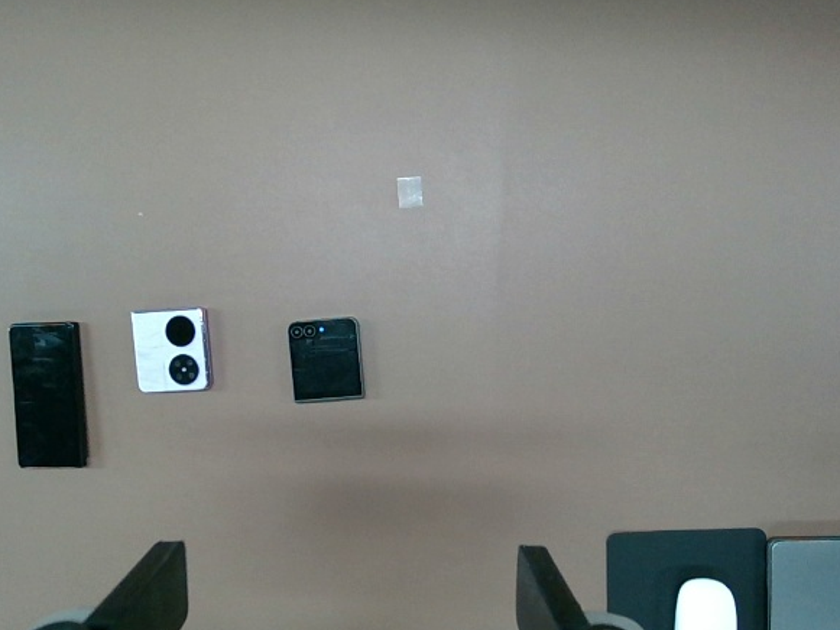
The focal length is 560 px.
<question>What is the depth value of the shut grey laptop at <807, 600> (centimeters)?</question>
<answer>approx. 56.7 cm</answer>
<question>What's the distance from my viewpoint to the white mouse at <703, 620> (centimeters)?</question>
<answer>approx. 56.9 cm</answer>
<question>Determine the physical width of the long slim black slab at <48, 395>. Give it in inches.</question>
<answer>approx. 3.0 in</answer>
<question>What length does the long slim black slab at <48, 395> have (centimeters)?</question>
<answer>approx. 15.6 cm</answer>
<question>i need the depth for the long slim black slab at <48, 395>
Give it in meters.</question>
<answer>approx. 0.594 m</answer>
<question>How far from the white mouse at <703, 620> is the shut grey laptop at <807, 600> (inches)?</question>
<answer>approx. 4.2 in</answer>
